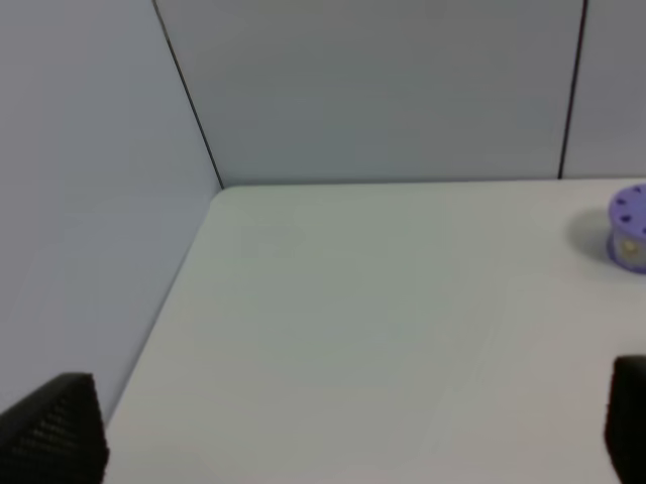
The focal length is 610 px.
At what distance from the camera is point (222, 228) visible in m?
0.698

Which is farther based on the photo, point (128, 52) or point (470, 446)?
point (128, 52)

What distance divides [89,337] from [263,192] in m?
0.292

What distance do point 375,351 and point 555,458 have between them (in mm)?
164

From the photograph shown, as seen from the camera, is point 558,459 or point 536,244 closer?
point 558,459

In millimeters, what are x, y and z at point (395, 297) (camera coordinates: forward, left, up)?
(584, -69, -57)

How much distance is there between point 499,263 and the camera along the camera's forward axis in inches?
23.53

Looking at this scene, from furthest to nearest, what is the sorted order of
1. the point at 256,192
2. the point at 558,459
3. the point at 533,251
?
1. the point at 256,192
2. the point at 533,251
3. the point at 558,459

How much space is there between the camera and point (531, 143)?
2.161ft

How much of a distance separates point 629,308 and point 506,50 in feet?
0.861

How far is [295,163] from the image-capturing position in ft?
2.363

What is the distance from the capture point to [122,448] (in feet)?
1.661

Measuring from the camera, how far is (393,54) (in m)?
0.611

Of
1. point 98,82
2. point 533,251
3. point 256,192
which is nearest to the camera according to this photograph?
point 98,82

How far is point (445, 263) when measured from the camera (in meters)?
0.608

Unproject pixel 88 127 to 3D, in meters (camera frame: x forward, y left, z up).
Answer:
(0.508, 0.193, 0.091)

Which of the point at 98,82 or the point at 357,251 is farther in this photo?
the point at 357,251

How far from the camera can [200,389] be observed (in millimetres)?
539

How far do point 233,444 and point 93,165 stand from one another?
25.6 centimetres

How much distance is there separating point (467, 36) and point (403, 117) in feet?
0.351

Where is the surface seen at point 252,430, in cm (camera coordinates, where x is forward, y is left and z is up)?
(50.1, 5.7, -15.6)

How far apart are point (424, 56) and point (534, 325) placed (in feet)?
0.908

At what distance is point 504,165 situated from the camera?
0.683 m
